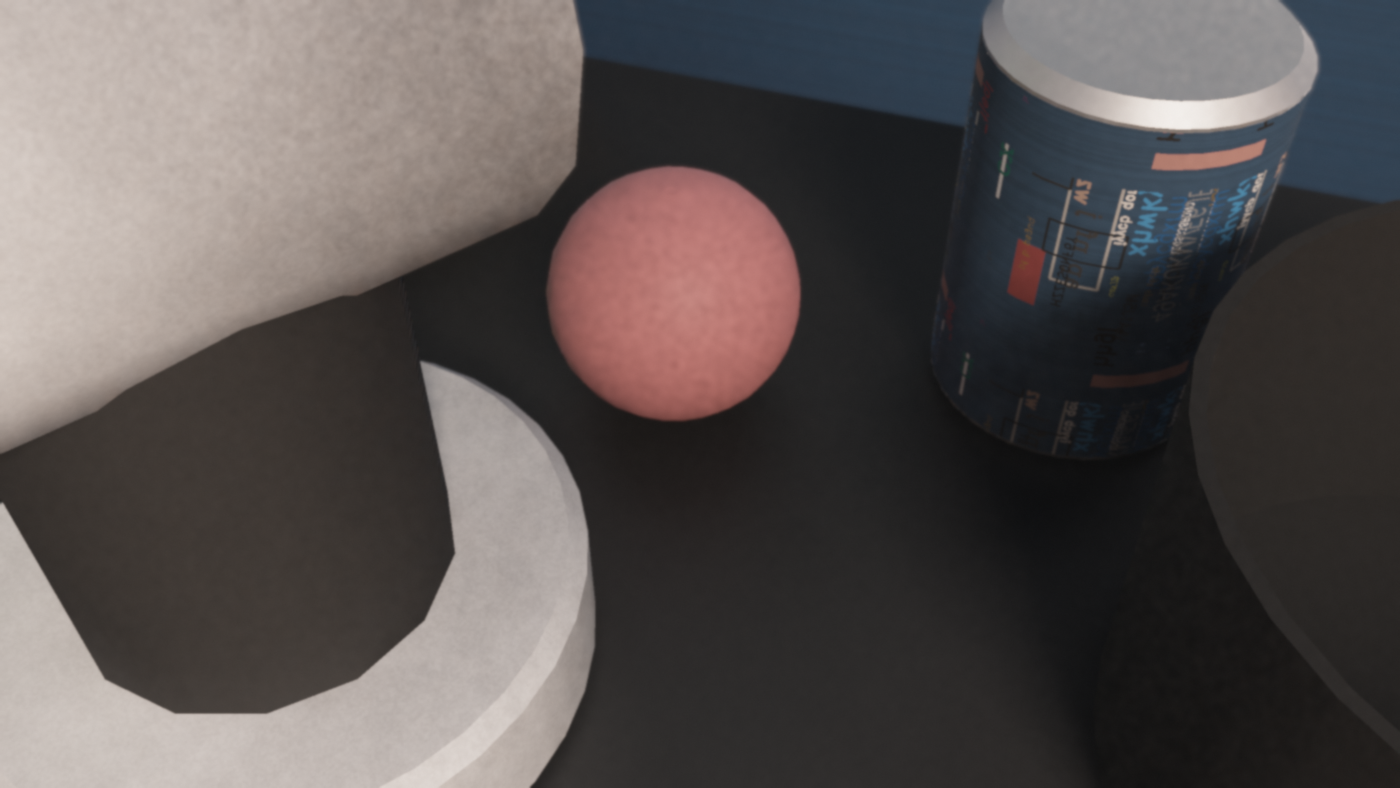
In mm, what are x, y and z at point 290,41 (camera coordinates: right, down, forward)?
(-52, -45, 167)

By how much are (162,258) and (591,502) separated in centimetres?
18.3

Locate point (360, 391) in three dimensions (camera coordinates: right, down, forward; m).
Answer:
(-0.058, 0.000, 0.227)

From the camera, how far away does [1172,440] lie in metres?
0.250

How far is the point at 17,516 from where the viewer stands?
0.748 ft

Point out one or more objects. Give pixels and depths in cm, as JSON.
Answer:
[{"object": "ball", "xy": [673, 293], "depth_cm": 31.7}]

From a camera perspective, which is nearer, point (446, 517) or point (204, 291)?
point (204, 291)

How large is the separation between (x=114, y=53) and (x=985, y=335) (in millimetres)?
231

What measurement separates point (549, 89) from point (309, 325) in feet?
0.178

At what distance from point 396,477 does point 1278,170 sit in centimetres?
20.6

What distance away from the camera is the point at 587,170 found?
1.469ft

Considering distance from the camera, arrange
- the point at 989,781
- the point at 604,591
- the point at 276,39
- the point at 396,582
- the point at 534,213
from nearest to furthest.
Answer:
the point at 276,39 → the point at 534,213 → the point at 396,582 → the point at 989,781 → the point at 604,591

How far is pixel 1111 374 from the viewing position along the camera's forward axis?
1.068 ft

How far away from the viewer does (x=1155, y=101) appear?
0.276 meters

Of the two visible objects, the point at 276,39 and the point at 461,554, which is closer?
the point at 276,39

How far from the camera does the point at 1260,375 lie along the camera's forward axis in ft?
0.956

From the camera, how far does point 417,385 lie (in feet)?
0.823

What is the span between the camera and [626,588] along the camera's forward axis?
324 mm
